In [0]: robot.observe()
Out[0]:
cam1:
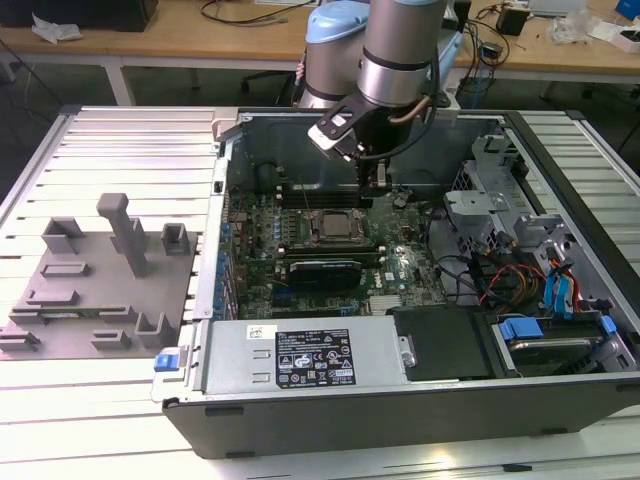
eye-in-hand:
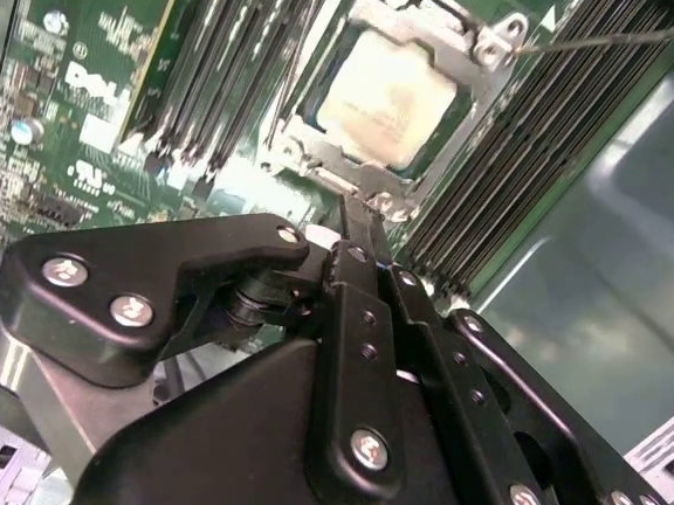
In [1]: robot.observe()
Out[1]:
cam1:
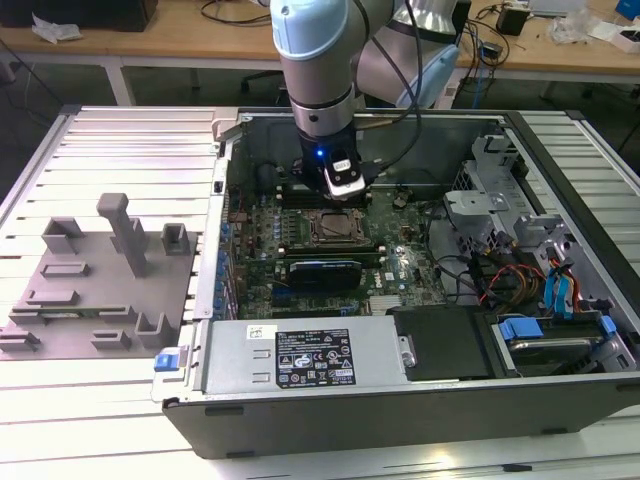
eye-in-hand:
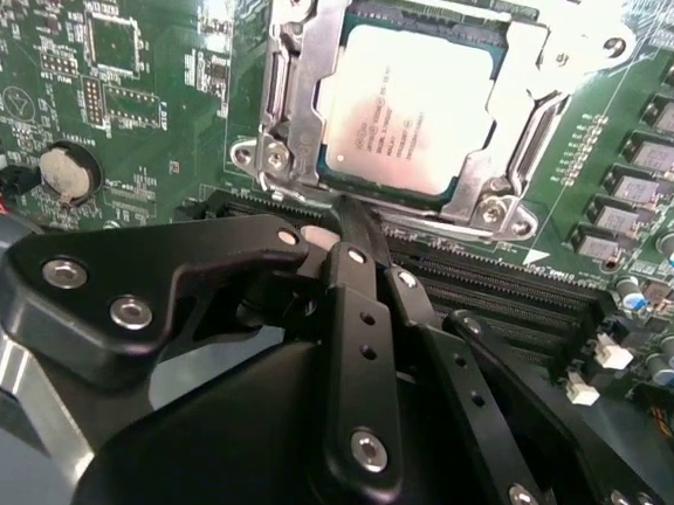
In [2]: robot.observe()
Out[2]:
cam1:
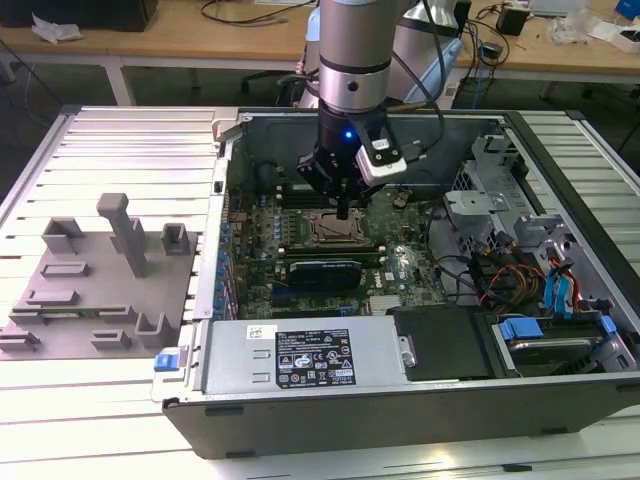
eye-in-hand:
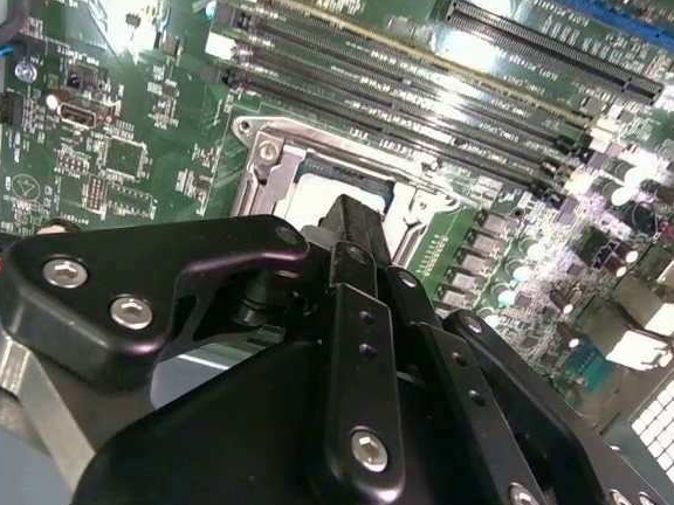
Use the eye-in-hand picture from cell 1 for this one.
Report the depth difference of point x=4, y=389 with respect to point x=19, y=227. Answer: -12.9 cm
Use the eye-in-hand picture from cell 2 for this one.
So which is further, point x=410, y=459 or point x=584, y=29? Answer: point x=584, y=29
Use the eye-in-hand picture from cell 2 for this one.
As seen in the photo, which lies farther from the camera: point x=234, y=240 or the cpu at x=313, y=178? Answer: the cpu at x=313, y=178
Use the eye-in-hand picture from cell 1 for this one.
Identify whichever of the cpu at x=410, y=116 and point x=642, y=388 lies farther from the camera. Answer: point x=642, y=388
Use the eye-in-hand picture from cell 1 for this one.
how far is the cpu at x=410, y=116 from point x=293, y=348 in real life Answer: 7.8 cm
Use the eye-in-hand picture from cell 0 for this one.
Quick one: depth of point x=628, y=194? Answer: 18.0 cm
